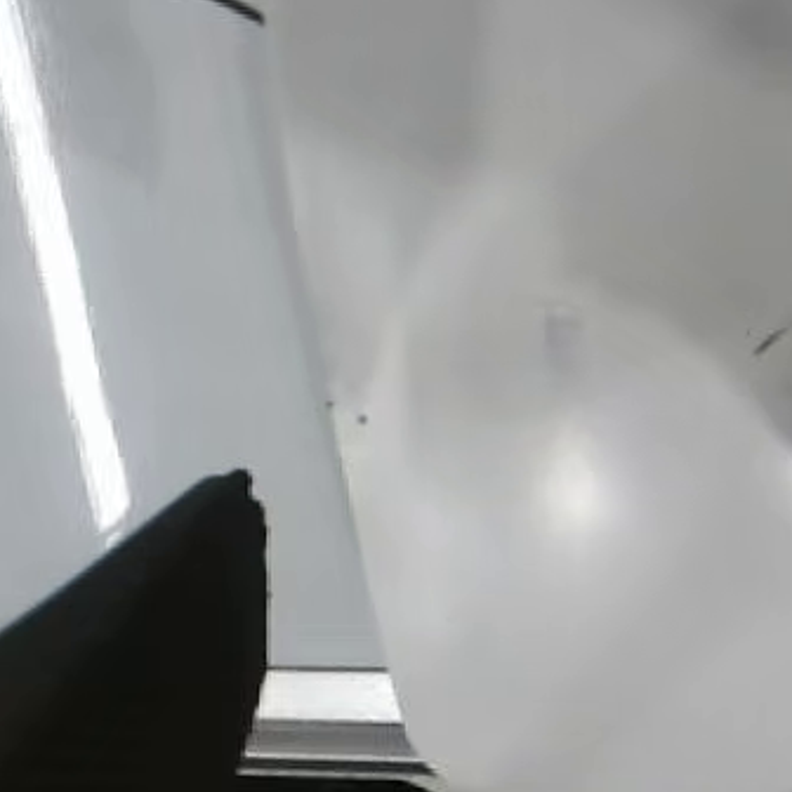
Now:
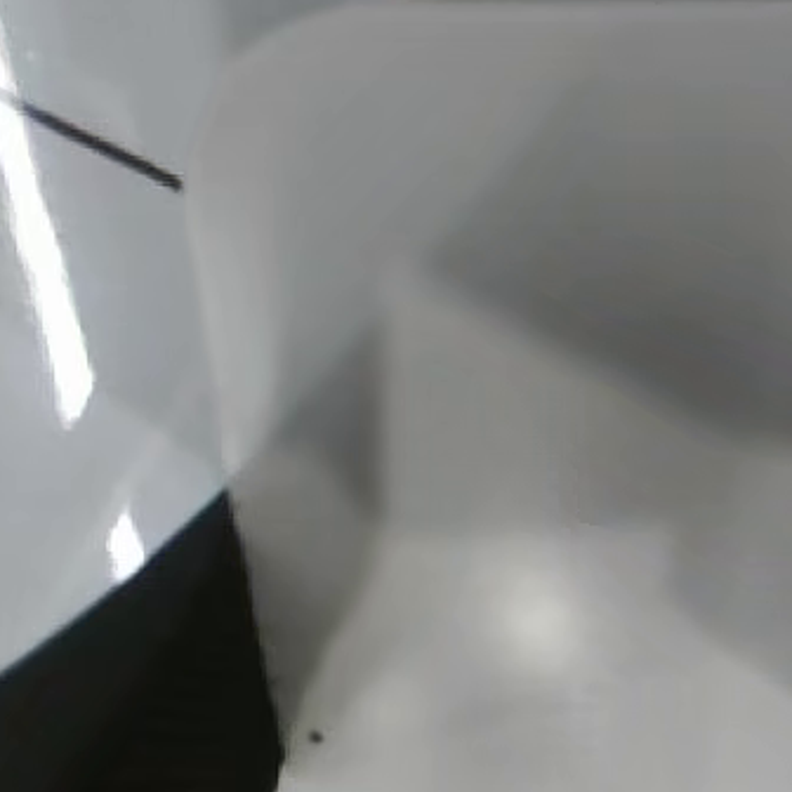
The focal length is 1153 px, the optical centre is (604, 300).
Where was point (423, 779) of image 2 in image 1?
[424, 453]
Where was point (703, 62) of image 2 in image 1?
out of view
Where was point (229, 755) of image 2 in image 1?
on the gripper
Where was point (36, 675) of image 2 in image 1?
on the gripper
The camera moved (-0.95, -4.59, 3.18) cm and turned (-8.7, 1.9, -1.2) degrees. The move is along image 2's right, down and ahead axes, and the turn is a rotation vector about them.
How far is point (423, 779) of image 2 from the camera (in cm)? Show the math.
Same point in image 1: (424, 453)
Lens distortion: small
Corrected for the turn = (424, 453) rotated by (8.7, -1.9, 1.2) degrees = (385, 273)
Disparity in y = 273 − 779 = -506 px
Pixels from centre = 273 − 300 = -27 px
Depth = (focal length × move down − pixels from centre × move ahead) ÷ disparity = (1153 × (-4.59) − (-27) × 3.18) ÷ (-506) = (-5292.27 − (-85.86)) ÷ (-506) = -5206.41 ÷ (-506) = 10.3 cm
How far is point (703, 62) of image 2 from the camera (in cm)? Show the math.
Same point in image 1: out of view, so can't triangulate
Depth by eye ≈ 8.0 cm
